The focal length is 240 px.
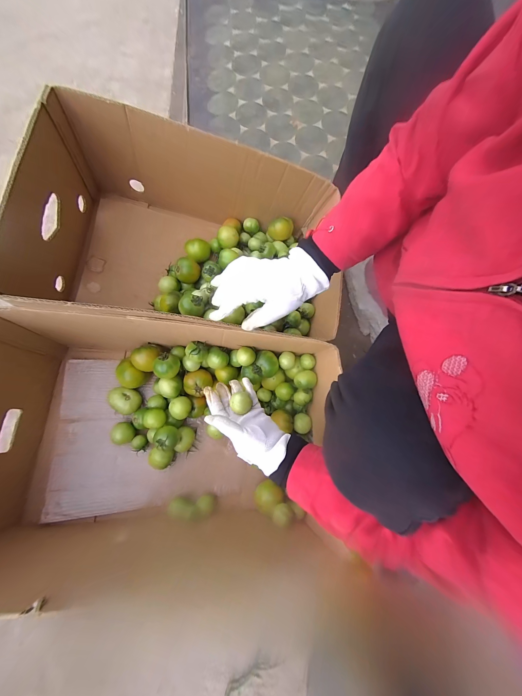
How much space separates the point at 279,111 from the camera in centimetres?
80.0

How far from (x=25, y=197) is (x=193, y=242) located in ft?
0.960

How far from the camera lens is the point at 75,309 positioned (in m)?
0.335

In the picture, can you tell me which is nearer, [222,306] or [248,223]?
[222,306]

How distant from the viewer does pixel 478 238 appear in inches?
6.41

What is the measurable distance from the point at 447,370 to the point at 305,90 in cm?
108.8

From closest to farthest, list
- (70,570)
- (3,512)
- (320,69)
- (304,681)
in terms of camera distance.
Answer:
(70,570), (3,512), (304,681), (320,69)

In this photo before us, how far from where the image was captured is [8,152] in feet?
2.589

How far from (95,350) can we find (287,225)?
0.510m

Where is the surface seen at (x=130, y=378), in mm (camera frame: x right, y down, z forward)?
(-250, 60, 475)

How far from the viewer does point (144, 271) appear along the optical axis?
22.81 inches

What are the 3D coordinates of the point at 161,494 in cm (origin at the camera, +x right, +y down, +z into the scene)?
(-19.2, 28.8, 48.3)

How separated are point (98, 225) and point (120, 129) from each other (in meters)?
0.189

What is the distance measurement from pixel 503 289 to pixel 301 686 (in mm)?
764

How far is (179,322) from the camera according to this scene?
375 mm

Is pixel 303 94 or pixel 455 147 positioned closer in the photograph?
pixel 455 147

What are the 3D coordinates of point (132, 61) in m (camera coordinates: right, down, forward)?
(-0.456, -1.023, 0.873)

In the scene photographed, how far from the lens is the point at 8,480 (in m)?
0.389

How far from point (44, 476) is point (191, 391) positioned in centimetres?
26.9

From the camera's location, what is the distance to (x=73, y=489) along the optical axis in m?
0.432

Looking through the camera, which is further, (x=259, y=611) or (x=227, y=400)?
(x=259, y=611)

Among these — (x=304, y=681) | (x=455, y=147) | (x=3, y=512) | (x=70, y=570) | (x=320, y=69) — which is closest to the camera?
(x=455, y=147)

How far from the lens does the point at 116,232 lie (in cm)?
55.0
